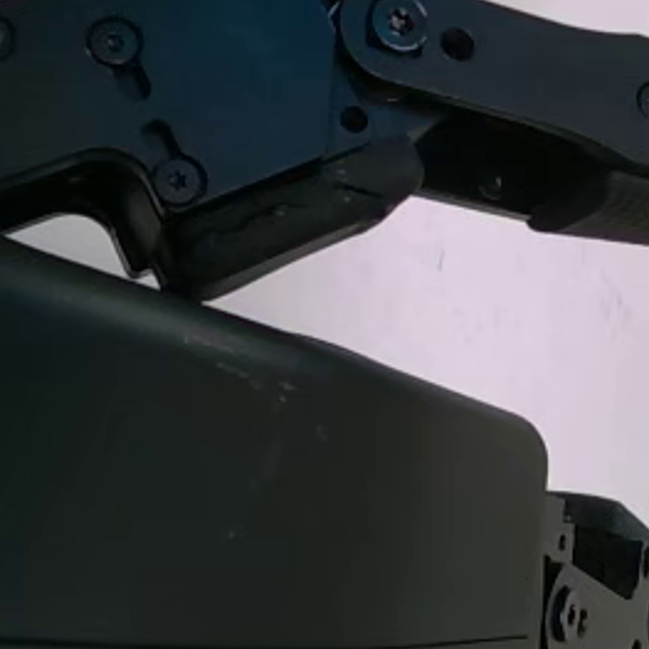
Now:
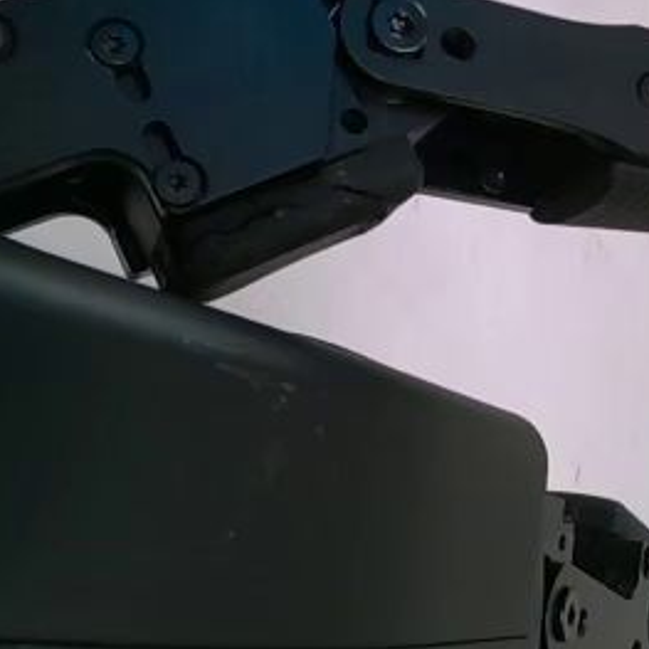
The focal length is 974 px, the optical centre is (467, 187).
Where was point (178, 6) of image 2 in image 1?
on the gripper
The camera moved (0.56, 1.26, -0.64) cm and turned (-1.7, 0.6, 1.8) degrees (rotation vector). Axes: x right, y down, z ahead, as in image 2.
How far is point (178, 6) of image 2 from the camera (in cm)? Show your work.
In image 1: it moves with the camera, so can't triangulate
Depth ≈ 8.4 cm
